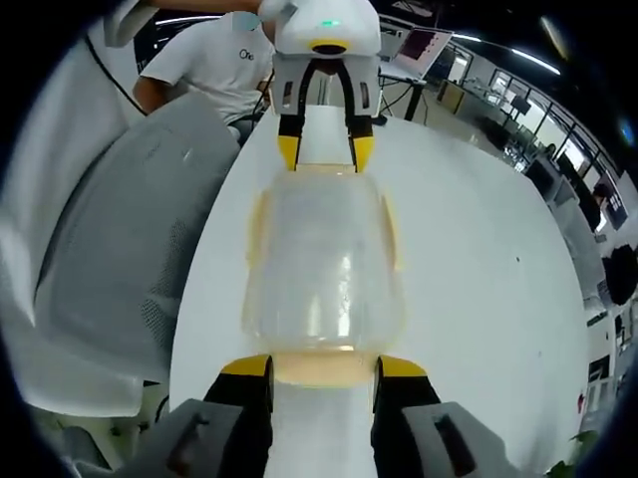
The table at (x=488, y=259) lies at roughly 29 centimeters from the camera.
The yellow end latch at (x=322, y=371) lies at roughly 11 centimeters from the camera.
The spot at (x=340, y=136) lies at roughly 42 centimeters from the camera.
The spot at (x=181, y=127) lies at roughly 24 centimeters from the camera.
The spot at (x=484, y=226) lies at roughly 33 centimeters from the camera.
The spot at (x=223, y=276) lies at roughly 23 centimeters from the camera.
